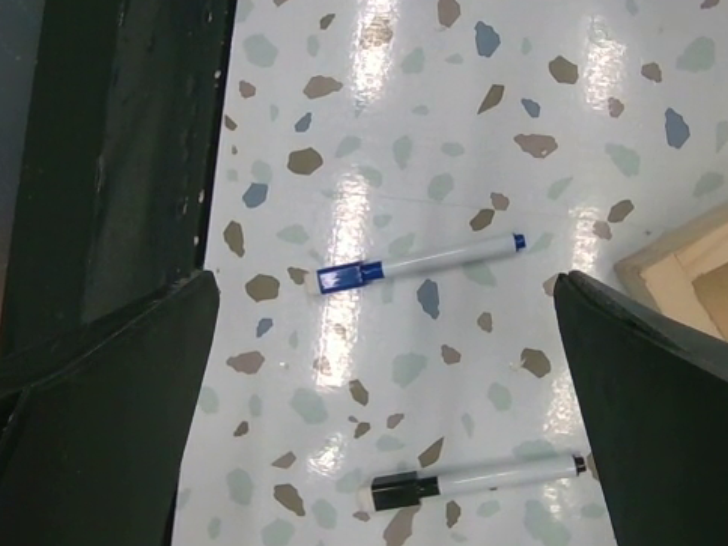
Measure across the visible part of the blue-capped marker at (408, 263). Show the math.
Physical size ≈ 11.3 cm
Edge pixels: (307, 285), (523, 238)
Size in pixels = √((523 - 307)² + (285 - 238)²) = 221 px
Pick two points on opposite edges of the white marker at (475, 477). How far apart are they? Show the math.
Physical size ≈ 11.5 cm
Edge pixels: (358, 497), (583, 460)
Size in pixels = √((583 - 358)² + (497 - 460)²) = 228 px
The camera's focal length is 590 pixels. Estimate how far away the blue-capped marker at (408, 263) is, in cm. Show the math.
Depth = focal length · physical size / size in pixels = 590 · 11.3 / 221 = 30.2 cm
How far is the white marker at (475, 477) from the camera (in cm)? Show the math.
Depth = focal length · physical size / size in pixels = 590 · 11.5 / 228 = 29.8 cm
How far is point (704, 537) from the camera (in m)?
0.080
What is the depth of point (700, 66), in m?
0.286
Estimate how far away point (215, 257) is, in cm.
32.0
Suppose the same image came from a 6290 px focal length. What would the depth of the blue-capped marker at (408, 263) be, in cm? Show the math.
Depth = focal length · physical size / size in pixels = 6290 · 11.3 / 221 = 321.6 cm
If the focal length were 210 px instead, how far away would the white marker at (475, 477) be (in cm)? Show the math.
Depth = focal length · physical size / size in pixels = 210 · 11.5 / 228 = 10.6 cm
